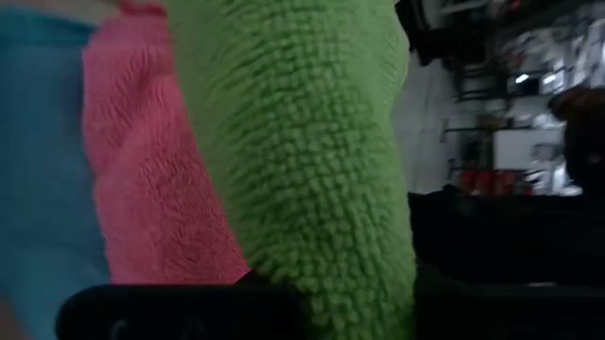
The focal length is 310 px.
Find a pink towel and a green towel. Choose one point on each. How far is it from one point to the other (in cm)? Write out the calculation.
Pink towel: pixel (173, 246), depth: about 12.7 cm
Green towel: pixel (290, 64), depth: about 6.3 cm
Offset in the image plane: about 7.4 cm
Depth offset = 12.7 - 6.3 = 6.4 cm
Straight-line distance = sqrt(offset in the image plane^2 + depth offset^2) = sqrt(7.4^2 + 6.4^2) = 9.8 cm
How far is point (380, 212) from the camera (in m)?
0.063
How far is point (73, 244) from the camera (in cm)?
13.2
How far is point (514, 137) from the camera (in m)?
4.856
